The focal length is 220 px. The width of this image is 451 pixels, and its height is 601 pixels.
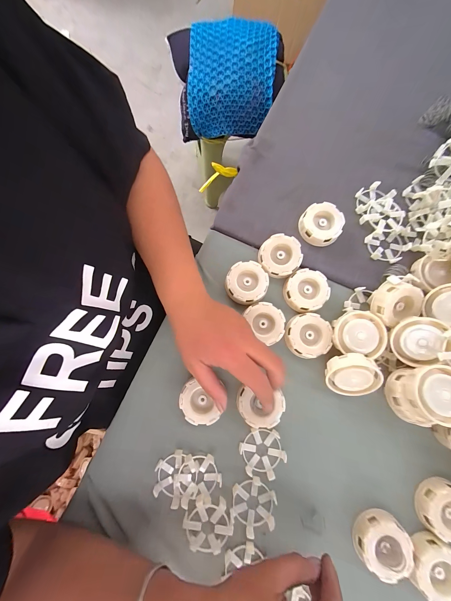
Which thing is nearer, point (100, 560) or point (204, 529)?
point (100, 560)

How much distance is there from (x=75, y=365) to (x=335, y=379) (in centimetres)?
30.7

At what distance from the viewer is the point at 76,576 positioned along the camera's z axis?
0.226m

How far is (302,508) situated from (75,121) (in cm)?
47.3

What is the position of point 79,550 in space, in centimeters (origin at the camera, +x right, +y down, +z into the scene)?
(-16.0, 27.5, 24.7)

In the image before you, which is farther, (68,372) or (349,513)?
(349,513)

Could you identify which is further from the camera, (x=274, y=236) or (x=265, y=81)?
(x=265, y=81)

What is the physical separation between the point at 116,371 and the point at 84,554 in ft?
0.625

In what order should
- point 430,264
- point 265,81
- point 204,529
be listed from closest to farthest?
point 204,529 → point 430,264 → point 265,81

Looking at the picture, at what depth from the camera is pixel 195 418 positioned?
292 mm

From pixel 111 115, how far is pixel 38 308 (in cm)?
19.5

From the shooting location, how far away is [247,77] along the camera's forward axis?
2.029 ft

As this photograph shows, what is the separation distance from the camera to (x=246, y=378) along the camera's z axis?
0.754 ft

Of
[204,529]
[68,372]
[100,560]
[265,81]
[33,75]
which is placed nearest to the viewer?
[33,75]

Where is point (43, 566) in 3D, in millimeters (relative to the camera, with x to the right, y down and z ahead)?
(-185, 271, 229)

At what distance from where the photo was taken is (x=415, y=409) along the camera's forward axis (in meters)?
0.259

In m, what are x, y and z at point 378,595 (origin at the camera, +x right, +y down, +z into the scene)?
(0.218, 0.420, 0.320)

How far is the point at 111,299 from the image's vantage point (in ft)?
0.779

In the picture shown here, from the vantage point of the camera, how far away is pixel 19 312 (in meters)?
0.180

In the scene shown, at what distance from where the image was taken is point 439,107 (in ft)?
1.161

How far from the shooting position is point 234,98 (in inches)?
24.70

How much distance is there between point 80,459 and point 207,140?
46.65 inches

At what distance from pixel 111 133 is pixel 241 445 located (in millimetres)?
388
